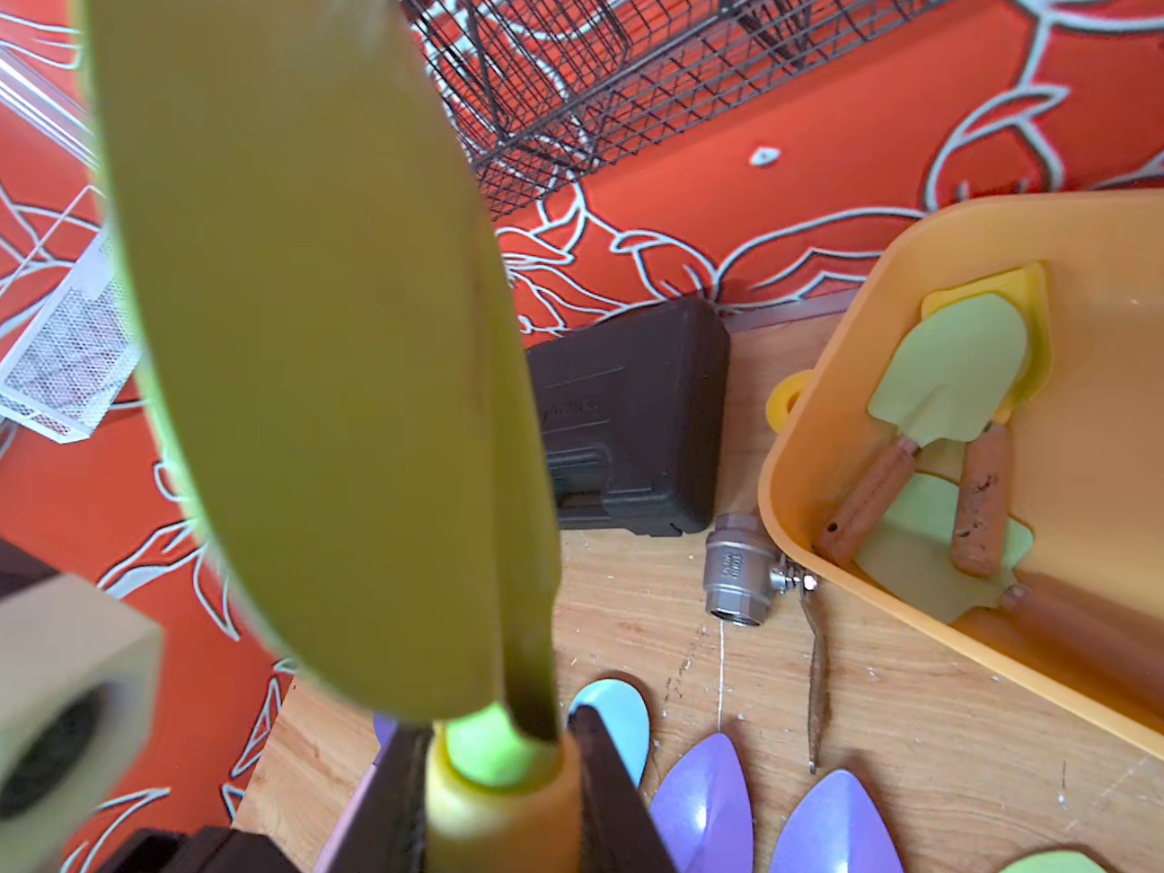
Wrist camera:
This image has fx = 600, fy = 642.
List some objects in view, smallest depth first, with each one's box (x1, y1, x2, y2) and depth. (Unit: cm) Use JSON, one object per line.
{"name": "yellow plastic object", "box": [921, 261, 1054, 424], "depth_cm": 37.8}
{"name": "yellow plastic object", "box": [765, 369, 814, 434], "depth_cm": 46.2}
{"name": "black plastic case", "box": [527, 297, 729, 536], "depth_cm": 50.6}

